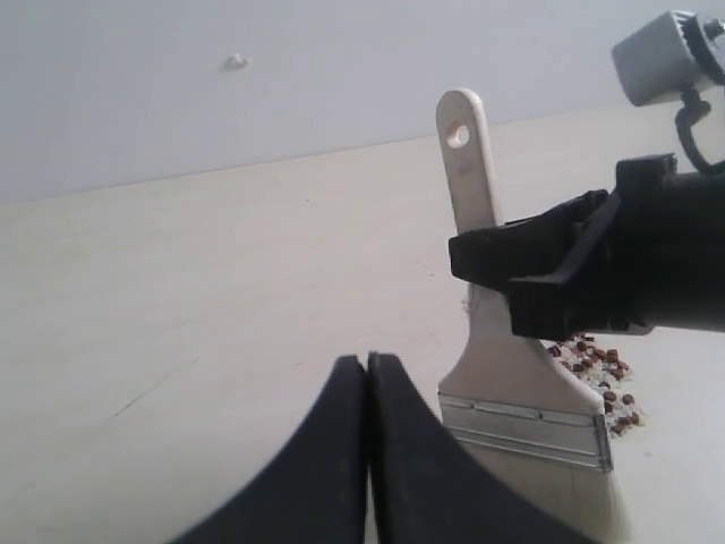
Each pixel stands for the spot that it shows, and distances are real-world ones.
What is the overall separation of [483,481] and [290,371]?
33.1 cm

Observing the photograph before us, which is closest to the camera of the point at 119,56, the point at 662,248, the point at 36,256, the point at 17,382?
the point at 662,248

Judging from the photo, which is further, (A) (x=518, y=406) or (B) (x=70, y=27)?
(B) (x=70, y=27)

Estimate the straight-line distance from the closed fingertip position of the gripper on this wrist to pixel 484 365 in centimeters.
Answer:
11.6

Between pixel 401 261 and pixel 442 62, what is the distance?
0.365 metres

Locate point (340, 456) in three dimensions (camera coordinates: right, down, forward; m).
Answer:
(-0.003, 0.029, 0.078)

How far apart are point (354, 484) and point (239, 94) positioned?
26.05 inches

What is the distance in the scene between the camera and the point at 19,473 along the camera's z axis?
0.324m

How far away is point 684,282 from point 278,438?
9.82 inches

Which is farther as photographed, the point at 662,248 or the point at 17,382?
the point at 17,382

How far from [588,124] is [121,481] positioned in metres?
0.756

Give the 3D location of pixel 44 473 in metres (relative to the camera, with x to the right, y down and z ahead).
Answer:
(-0.181, 0.130, 0.324)

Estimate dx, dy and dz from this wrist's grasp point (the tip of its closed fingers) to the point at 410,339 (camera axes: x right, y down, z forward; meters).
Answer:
(0.036, 0.037, 0.297)

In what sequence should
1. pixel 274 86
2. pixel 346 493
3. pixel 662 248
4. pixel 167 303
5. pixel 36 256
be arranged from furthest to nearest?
pixel 274 86, pixel 36 256, pixel 167 303, pixel 662 248, pixel 346 493

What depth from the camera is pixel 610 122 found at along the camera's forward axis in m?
0.825

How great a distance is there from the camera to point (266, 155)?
0.731 m

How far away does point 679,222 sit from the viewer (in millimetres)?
171

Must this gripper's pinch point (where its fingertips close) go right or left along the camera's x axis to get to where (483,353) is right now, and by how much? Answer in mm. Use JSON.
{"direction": "right", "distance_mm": 48}

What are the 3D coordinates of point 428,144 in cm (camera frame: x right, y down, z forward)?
(9.4, -14.2, 77.0)

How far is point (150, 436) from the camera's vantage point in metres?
0.345

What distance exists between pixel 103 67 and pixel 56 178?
14.3cm

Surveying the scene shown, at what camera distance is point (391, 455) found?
78 millimetres

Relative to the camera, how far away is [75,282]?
0.495 metres

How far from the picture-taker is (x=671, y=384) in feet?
1.219

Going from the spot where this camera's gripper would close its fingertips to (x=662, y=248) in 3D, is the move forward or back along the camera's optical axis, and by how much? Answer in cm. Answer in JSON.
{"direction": "forward", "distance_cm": 5.5}

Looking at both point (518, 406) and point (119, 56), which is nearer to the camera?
point (518, 406)

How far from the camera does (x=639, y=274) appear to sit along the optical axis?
0.591 feet
